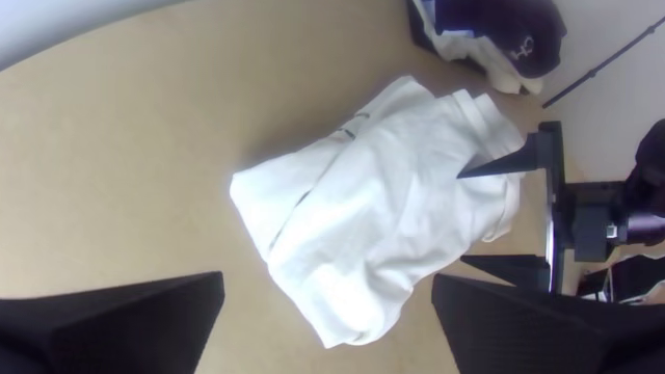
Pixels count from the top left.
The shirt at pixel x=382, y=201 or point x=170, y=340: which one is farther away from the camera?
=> the shirt at pixel x=382, y=201
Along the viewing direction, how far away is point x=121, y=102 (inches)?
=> 11.5 in
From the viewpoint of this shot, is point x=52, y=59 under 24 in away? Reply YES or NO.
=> YES
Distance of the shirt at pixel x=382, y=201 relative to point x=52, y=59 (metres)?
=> 0.362 m
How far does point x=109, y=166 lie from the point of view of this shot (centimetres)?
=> 26.8 cm
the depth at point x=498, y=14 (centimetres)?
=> 46.7 cm
